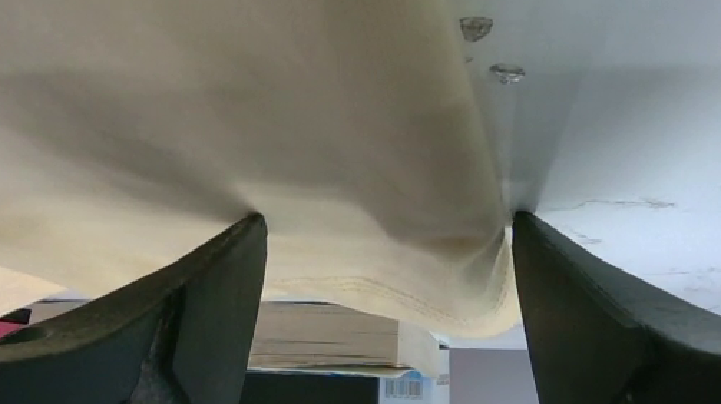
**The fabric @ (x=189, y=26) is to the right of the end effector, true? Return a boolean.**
false

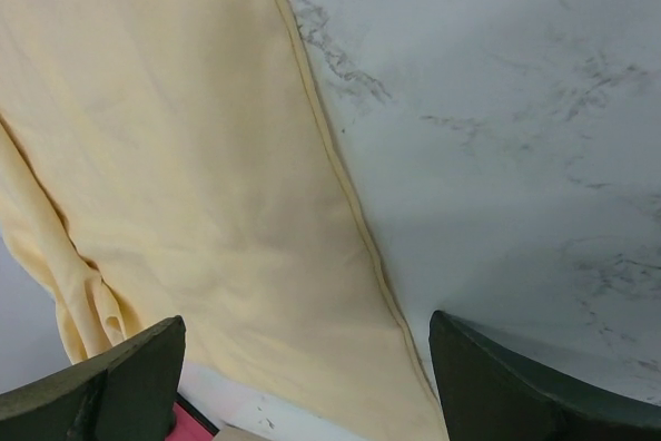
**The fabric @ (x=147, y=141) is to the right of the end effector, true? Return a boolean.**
false

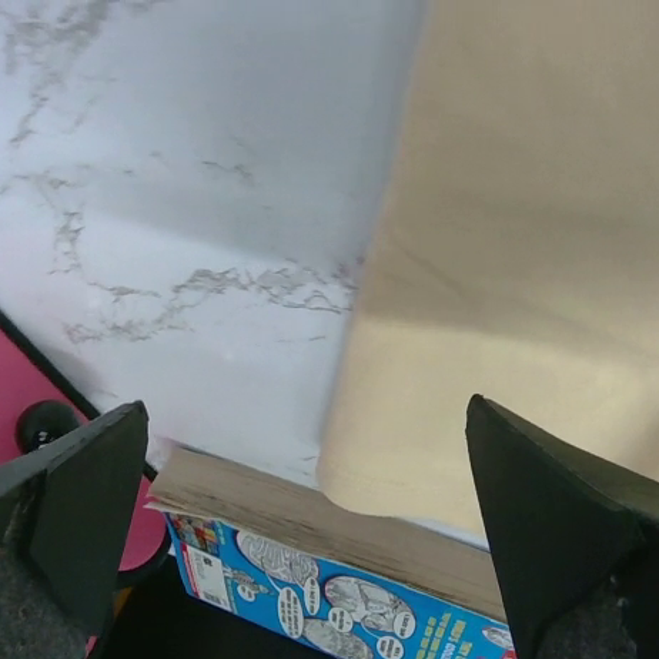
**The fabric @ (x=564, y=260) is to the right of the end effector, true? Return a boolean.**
true

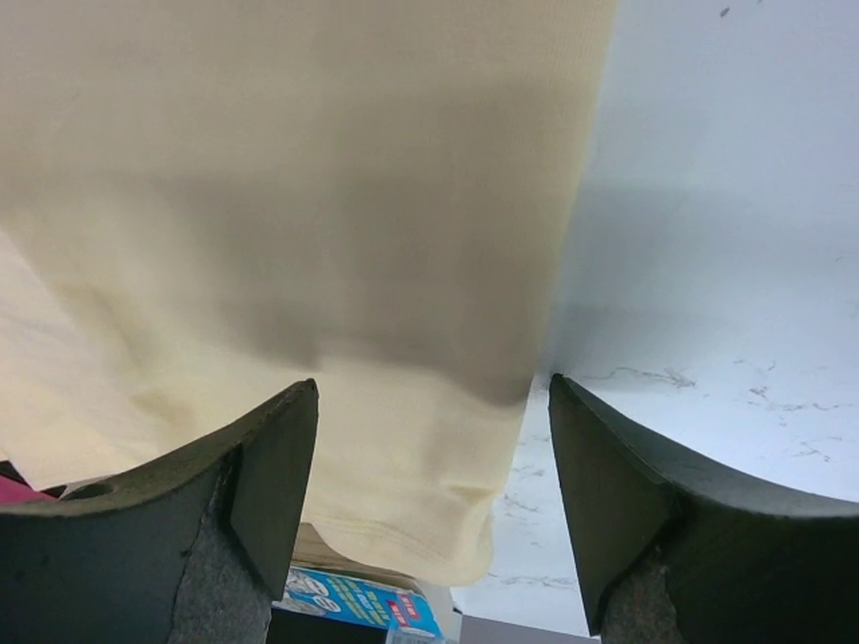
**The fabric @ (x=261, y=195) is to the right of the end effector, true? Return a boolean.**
false

